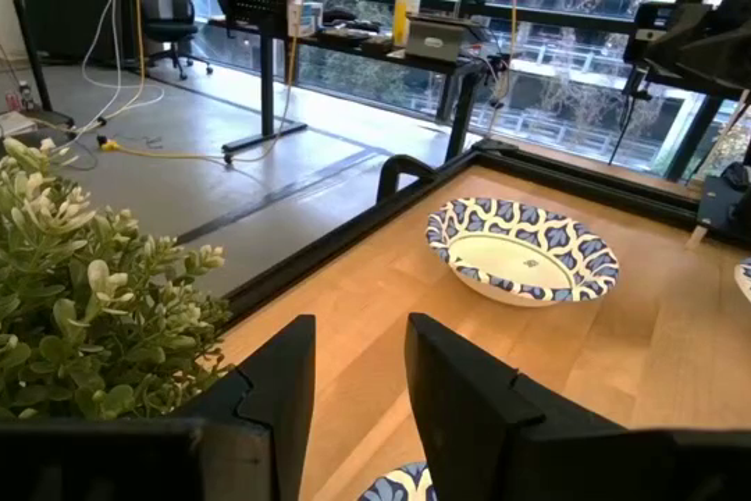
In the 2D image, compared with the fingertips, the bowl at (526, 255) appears higher.
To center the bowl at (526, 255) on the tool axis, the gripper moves 8.5 inches right and 4.5 inches down.
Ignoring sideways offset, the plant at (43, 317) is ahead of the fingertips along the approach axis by 0.6 inches.
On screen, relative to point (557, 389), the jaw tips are higher.
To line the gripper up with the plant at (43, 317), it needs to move 3.5 inches left.
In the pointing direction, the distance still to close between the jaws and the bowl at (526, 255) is 14.7 inches.
